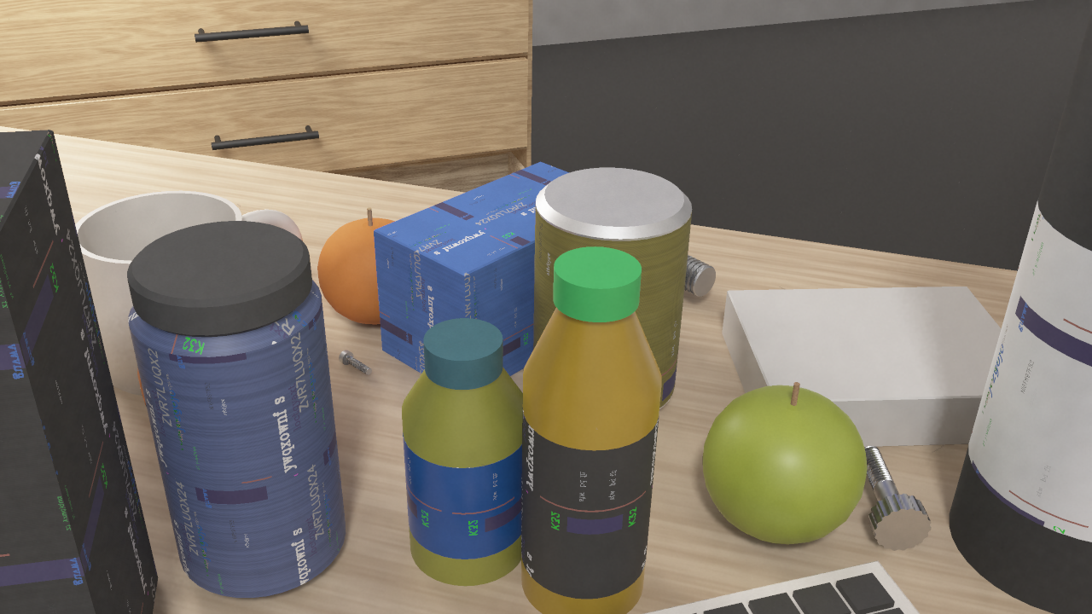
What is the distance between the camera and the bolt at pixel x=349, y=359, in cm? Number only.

56.4

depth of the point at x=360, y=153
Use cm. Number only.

157.5

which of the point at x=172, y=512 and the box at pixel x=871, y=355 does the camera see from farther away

box at pixel x=871, y=355

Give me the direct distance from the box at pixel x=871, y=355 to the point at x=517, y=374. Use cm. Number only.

18.2

